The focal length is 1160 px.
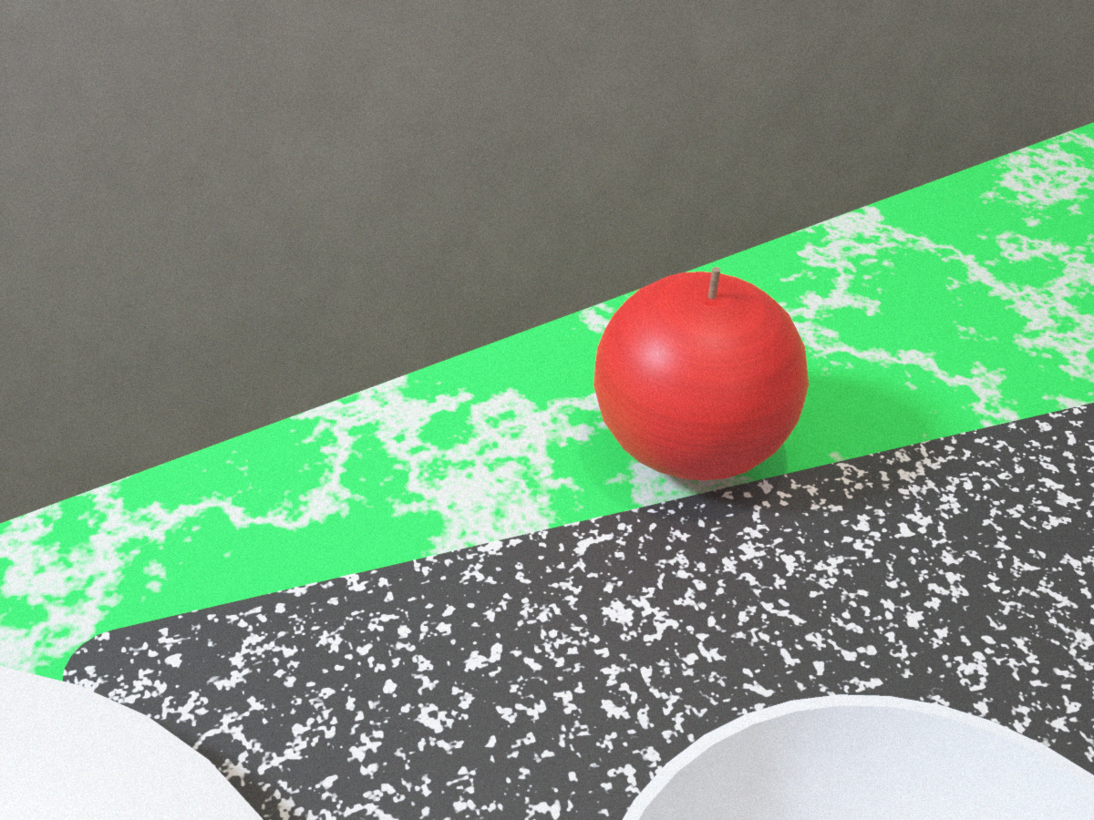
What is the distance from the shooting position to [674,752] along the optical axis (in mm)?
309

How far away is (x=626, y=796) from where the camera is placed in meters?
0.30

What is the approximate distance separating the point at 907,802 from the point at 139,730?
0.617 ft

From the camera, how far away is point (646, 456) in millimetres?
364

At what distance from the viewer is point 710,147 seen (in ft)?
3.15

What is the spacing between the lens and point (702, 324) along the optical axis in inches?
13.70

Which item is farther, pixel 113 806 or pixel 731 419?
pixel 731 419

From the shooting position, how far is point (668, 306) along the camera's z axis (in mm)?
355

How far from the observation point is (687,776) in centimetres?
26.3

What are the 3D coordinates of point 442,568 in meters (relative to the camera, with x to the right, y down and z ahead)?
(-0.032, 0.048, 0.354)

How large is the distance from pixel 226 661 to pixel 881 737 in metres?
0.18

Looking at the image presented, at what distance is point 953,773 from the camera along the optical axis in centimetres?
27.6

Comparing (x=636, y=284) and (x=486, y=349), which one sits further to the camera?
(x=636, y=284)

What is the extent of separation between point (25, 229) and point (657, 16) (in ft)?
1.50

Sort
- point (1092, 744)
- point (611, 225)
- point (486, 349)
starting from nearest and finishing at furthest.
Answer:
point (1092, 744) → point (486, 349) → point (611, 225)

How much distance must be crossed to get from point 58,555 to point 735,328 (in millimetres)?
217

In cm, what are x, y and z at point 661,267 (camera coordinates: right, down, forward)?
(10.0, -12.4, 101.4)

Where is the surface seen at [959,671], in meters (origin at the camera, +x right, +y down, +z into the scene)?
(0.117, 0.075, 0.332)

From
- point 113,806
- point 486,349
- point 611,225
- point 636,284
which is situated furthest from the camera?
point 636,284

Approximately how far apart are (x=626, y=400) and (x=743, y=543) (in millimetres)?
59

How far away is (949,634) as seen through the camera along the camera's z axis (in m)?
0.34

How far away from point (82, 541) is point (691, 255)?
0.74 meters
